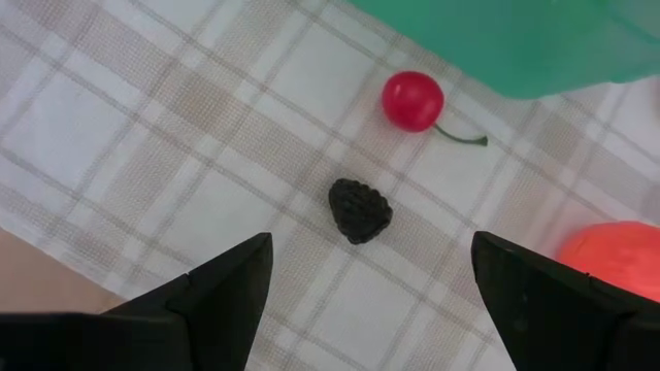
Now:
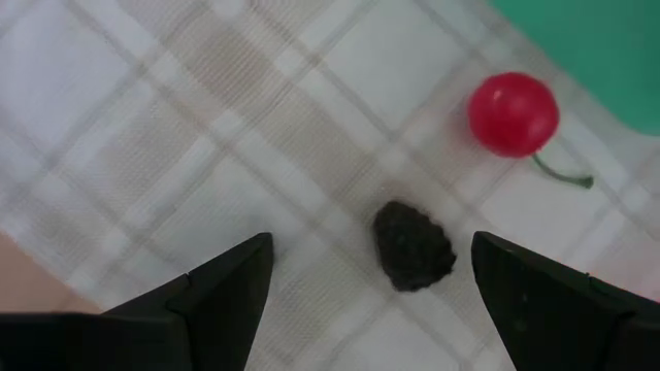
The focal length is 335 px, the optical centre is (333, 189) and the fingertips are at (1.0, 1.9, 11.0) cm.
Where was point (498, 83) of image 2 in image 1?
[397, 81]
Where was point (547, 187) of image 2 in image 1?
[455, 150]
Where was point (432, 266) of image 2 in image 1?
[373, 219]
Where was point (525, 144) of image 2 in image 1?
[423, 121]
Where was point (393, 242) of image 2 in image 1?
[342, 207]
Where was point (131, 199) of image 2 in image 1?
[141, 213]
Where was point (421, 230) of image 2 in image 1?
[362, 194]
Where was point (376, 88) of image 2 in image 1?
[314, 99]
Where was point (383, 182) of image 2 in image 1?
[332, 168]
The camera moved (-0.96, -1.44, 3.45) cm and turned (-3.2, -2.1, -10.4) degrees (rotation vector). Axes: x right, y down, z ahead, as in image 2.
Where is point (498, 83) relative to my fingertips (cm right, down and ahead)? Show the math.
In image 1: (397, 81)
Lens distortion: small
With the camera's turn undone = (397, 81) rotated by (3.2, 2.1, 10.4) degrees = (432, 74)
Parallax in x = 432 - 498 = -66 px
Pixels from centre = 432 - 333 = 99 px
Depth = (focal length * move right - pixels from centre * move ahead) / parallax = (335 * (-0.96) - 99 * 3.45) / (-66) = (-321.6 - 341.55) / (-66) = -663.15 / (-66) = 10.0 cm
Right of the camera = (x - centre x) * depth / focal length = (498 - 333) * 10.0 / 335 = 4.9 cm
Down from the camera = (y - centre y) * depth / focal length = (83 - 189) * 10.0 / 335 = -3.2 cm
Offset = (right, down, depth) - fingertips = (4.9, -3.2, 10.0) - (1.0, 1.9, 11.0) = (3.9, -5.1, -1.0) cm
Would closing now pinch that exact spot? no
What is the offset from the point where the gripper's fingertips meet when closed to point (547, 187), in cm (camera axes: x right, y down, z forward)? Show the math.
In image 1: (455, 150)
Lens distortion: small
With the camera's turn undone = (455, 150) rotated by (3.2, 2.1, 10.4) degrees = (477, 155)
Parallax in x = 477 - 547 = -70 px
Pixels from centre = 477 - 333 = 144 px
Depth = (focal length * move right - pixels from centre * move ahead) / parallax = (335 * (-0.96) - 144 * 3.45) / (-70) = (-321.6 - 496.8) / (-70) = -818.4 / (-70) = 11.7 cm
Right of the camera = (x - centre x) * depth / focal length = (547 - 333) * 11.7 / 335 = 7.5 cm
Down from the camera = (y - centre y) * depth / focal length = (187 - 189) * 11.7 / 335 = -0.1 cm
Offset = (right, down, depth) - fingertips = (7.5, -0.1, 11.7) - (1.0, 1.9, 11.0) = (6.5, -2.0, 0.7) cm
Would closing now pinch that exact spot? no
